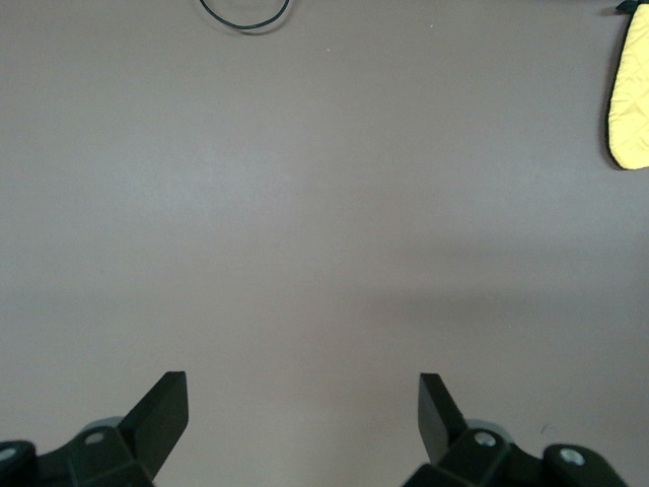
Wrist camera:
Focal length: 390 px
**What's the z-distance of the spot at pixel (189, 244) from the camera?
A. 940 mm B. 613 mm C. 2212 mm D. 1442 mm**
B.

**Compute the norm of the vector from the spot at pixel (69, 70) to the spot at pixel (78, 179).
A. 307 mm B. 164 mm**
B.

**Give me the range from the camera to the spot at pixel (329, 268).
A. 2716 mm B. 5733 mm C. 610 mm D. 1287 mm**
C.

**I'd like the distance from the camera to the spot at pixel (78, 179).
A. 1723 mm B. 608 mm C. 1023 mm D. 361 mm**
B.

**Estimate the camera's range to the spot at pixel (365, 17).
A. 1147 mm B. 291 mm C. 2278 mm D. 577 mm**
D.

